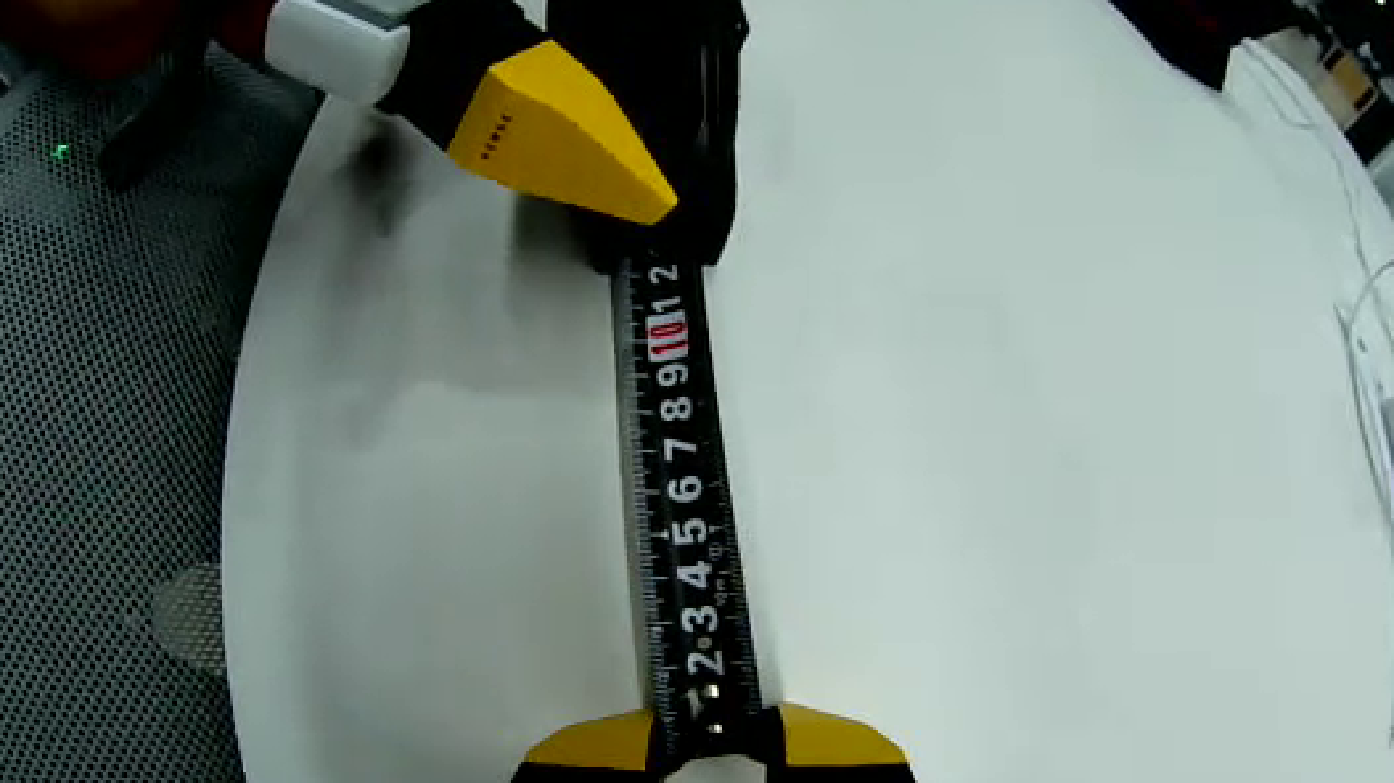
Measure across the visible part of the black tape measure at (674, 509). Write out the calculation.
Actual size ~ 2.2 cm
Edges: (628, 515), (731, 503)
Size in pixels = sqrt((731 - 628)**2 + (515 - 503)**2) = 104 px
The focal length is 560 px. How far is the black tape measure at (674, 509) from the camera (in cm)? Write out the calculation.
Distance from the camera = focal length * actual size / size in pixels = 560 * 2.2 / 104 = 11.8 cm
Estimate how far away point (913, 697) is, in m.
0.128
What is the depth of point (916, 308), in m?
0.160
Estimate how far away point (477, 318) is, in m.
0.156
